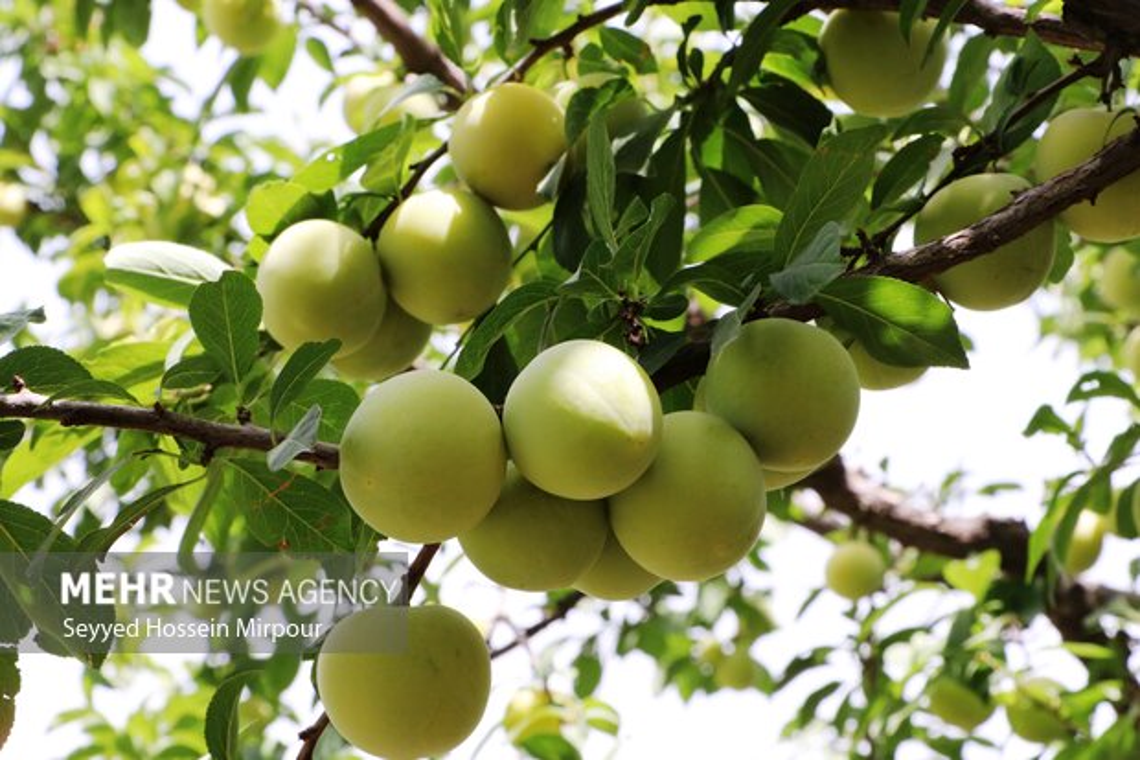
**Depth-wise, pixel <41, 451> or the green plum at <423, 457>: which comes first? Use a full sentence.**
Between pixel <41, 451> and the green plum at <423, 457>, the one closer to the camera is the green plum at <423, 457>.

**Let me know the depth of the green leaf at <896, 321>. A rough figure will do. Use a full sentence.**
The picture puts the green leaf at <896, 321> at a depth of 0.47 m.

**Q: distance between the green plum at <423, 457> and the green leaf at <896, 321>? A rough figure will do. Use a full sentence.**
The distance separating the green plum at <423, 457> and the green leaf at <896, 321> is roughly 0.13 m.

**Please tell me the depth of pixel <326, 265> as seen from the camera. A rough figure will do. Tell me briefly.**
The distance between the lens and pixel <326, 265> is 0.55 m.

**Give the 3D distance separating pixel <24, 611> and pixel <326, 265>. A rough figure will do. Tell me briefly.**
From pixel <24, 611> to pixel <326, 265> it is 0.13 m.

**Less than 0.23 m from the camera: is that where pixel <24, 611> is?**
no

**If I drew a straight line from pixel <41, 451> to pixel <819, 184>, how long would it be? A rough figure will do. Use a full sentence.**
In the real scene, pixel <41, 451> and pixel <819, 184> are separated by 0.27 m, point to point.

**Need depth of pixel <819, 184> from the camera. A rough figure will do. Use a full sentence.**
Seen from the camera, pixel <819, 184> lies at a depth of 0.48 m.

